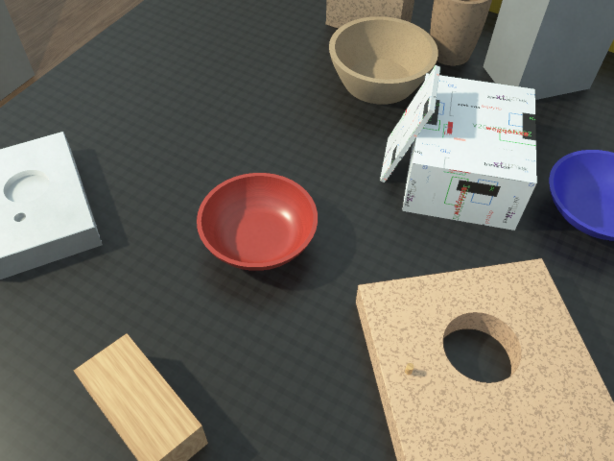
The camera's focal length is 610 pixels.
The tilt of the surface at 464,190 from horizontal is 90°.
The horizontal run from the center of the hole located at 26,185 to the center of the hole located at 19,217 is 3 centimetres.
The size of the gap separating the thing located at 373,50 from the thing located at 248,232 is 12 centimetres.
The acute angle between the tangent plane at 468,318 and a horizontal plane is 90°.
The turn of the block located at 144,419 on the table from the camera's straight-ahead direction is 43°.
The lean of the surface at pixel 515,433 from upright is 90°.
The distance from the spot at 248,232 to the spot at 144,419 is 15 centimetres.
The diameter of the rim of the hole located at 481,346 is 5 centimetres.
